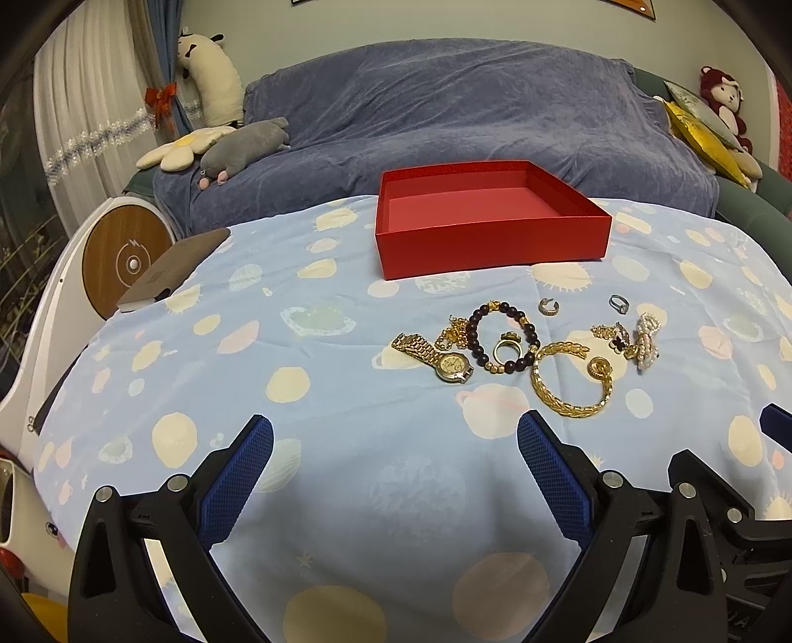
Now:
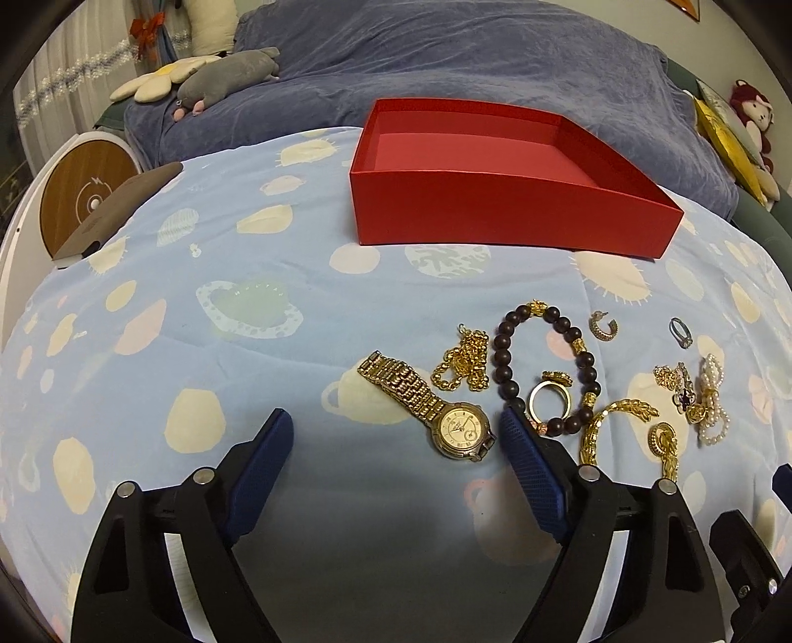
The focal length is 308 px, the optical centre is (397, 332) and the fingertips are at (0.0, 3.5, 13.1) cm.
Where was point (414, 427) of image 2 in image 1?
[426, 368]
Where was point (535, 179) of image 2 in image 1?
[502, 221]
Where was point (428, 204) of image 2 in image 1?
[425, 250]
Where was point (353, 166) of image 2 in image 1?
[376, 229]
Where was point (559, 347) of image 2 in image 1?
[512, 322]
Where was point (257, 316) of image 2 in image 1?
[326, 325]
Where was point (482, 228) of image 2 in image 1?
[466, 260]
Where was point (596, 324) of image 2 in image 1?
[543, 307]
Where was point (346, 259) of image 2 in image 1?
[377, 289]
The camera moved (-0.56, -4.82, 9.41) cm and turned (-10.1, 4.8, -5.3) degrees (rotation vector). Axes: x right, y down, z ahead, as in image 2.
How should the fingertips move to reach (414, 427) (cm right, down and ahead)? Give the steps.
Same point in image 1: (426, 368)
Lens distortion: small
With the camera's turn undone = (426, 368) rotated by (10.1, -4.8, 5.3) degrees = (399, 315)
Disparity in y = 315 − 427 = -112 px
Pixels from centre = 315 − 332 = -17 px
Depth = (focal length × move down − pixels from centre × move ahead) / disparity = (308 × (-4.82) − (-17) × 9.41) / (-112) = (-1484.56 − (-159.97)) / (-112) = -1324.59 / (-112) = 11.8 cm
Right of the camera ≈ 0.7 cm
Down from the camera ≈ 3.8 cm
Offset = (right, down, depth) − fingertips = (0.7, 3.8, 11.8) − (0.0, 3.5, 13.1) = (0.7, 0.3, -1.3) cm
Would closing now pinch that exact spot? yes
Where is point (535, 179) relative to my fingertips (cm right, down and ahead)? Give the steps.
Same point in image 1: (502, 221)
Lens distortion: too large to triangulate
Depth ≈ 14.3 cm
Right of the camera ≈ 7.7 cm
Down from the camera ≈ -8.5 cm
Offset = (right, down, depth) − fingertips = (7.7, -8.5, 14.3) − (0.0, 3.5, 13.1) = (7.7, -12.0, 1.2) cm
Would closing now pinch that exact spot? no
